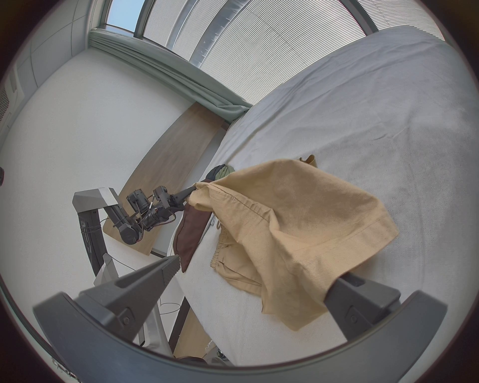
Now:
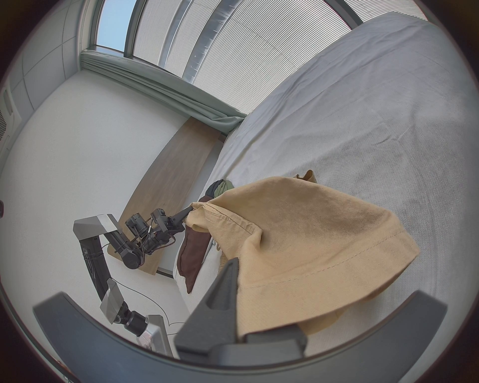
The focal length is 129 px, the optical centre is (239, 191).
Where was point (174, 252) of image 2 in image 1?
[170, 233]
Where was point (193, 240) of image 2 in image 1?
[191, 220]
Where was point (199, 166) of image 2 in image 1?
[201, 152]
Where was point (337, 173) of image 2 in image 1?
[336, 162]
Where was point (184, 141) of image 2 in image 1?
[187, 125]
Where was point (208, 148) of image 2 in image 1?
[210, 135]
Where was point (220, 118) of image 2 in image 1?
[225, 105]
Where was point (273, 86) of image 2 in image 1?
[282, 80]
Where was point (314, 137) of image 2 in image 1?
[317, 130]
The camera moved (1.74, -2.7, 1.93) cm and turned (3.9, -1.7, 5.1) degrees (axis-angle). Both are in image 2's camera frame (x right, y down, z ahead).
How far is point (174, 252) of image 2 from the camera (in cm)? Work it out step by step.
Match in image 1: (170, 233)
Lens distortion: too large to triangulate
Estimated depth ~ 86.4 cm
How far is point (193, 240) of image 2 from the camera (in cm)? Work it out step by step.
Match in image 1: (191, 220)
Lens distortion: small
With the camera's turn undone = (191, 220) rotated by (-3.9, 1.7, -5.1) degrees = (198, 233)
Shift in y = 233 - 240 = -7 px, too small to triangulate
Estimated depth ~ 51.6 cm
